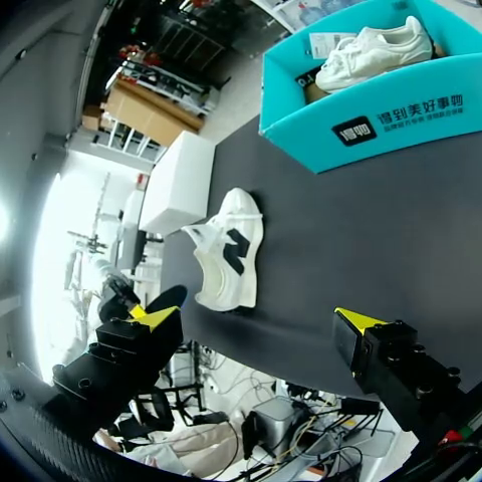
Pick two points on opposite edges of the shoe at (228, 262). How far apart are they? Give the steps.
Physical span ≈ 20.9 cm
Endpoints: (219, 211), (237, 306)
Apparent span = √((237 − 219)² + (306 − 211)²) = 97 px
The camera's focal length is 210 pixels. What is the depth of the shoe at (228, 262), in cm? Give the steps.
Depth = focal length × physical span ÷ apparent span = 210 × 20.9 ÷ 97 = 45.2 cm
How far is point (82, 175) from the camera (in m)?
3.38
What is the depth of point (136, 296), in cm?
41.1
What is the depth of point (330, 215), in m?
0.36
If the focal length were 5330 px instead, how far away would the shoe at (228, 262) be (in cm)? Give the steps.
Depth = focal length × physical span ÷ apparent span = 5330 × 20.9 ÷ 97 = 1148.4 cm
